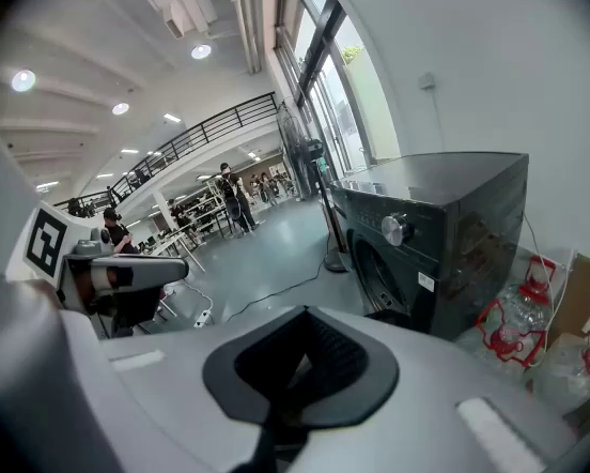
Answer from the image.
closest to lens, point (179, 112) or the washing machine seen at (433, 231) - The washing machine seen at (433, 231).
point (342, 155) camera depth - 2.58 meters.
measured depth of point (319, 208) - 3.32 meters.
